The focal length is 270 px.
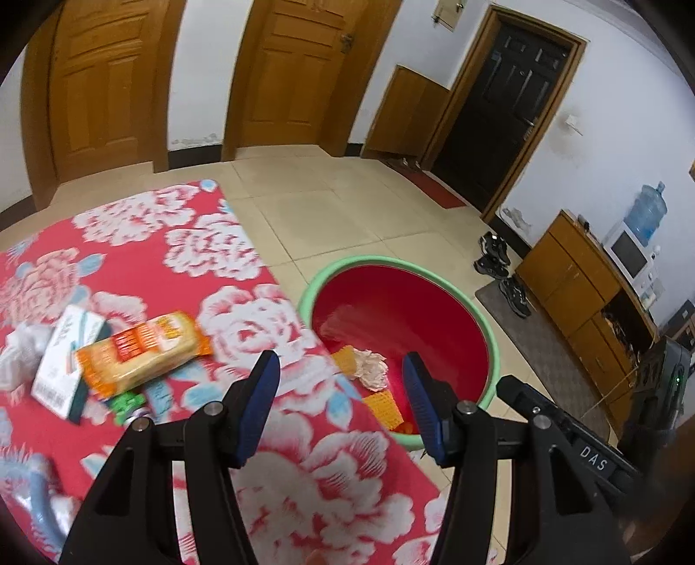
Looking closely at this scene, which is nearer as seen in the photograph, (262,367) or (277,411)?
(262,367)

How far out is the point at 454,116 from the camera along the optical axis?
2.02m

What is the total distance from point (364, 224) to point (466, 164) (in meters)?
1.54

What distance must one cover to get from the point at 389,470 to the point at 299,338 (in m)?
0.12

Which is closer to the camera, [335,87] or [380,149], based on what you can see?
[335,87]

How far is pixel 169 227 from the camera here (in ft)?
0.81

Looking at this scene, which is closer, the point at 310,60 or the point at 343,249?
the point at 343,249

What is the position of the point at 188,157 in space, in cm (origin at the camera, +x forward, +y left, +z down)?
(127.8, 94.3, -78.6)

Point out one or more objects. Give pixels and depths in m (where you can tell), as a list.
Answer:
- wooden cabinet (582, 296)
- crumpled white paper (372, 367): 0.472 m
- red floral cloth (143, 243): 0.224 m
- orange snack packet (139, 352): 0.131 m
- white carton (65, 360)

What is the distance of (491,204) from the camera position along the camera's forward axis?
1969 millimetres

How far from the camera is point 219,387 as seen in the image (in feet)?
0.54

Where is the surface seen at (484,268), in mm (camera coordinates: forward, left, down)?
(1417, -819, -110)

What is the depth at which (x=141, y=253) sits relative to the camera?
215mm

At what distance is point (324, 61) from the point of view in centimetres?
141.9

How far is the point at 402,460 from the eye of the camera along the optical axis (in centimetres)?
16.4

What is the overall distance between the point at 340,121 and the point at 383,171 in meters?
0.54

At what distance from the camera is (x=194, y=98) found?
1.02 m

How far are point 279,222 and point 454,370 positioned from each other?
3.471 ft
